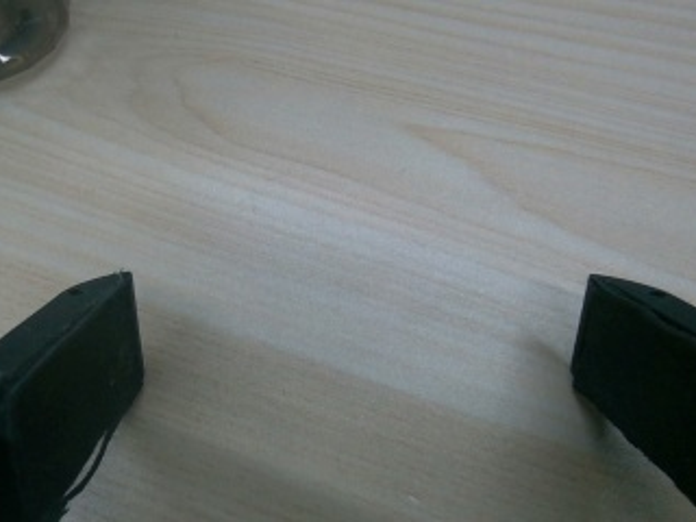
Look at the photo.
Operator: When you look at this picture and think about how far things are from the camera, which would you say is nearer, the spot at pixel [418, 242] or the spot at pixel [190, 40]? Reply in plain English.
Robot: That would be the spot at pixel [418, 242].
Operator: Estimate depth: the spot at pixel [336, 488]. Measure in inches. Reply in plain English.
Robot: Looks like 3.5 inches.
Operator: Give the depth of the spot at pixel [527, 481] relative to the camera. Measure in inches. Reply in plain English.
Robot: Roughly 3.6 inches.
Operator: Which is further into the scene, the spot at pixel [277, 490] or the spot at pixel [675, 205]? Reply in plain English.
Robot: I'd go with the spot at pixel [675, 205].
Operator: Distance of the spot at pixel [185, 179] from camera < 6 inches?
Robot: yes
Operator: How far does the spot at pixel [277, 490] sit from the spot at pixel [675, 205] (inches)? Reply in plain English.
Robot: Roughly 4.6 inches in a straight line.
